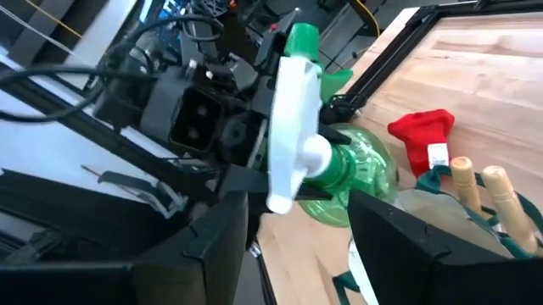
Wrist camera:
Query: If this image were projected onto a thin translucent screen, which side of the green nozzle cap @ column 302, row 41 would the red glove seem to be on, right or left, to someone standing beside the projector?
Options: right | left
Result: right
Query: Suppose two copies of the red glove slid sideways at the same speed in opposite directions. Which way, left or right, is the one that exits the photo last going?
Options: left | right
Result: left
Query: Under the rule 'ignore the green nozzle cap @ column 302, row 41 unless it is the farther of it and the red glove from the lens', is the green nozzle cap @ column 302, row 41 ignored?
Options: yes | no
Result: yes
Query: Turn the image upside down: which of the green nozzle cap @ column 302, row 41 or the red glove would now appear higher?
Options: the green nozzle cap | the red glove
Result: the red glove
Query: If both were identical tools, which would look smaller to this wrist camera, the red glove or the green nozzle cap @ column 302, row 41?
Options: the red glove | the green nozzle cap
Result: the red glove
